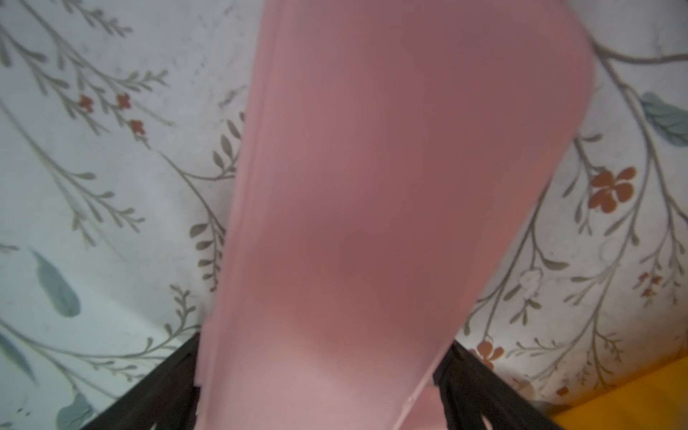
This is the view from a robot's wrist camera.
[INFO] the surface at (167, 184) z distance from camera: 7.2 centimeters
[INFO] distance camera to the surface at (166, 173): 7.1 centimeters
[INFO] distance camera to the surface at (439, 355): 9.7 centimeters
[INFO] the surface at (164, 381) depth (from camera): 7.4 centimeters
[INFO] the surface at (55, 381) distance from viewpoint: 9.8 centimeters
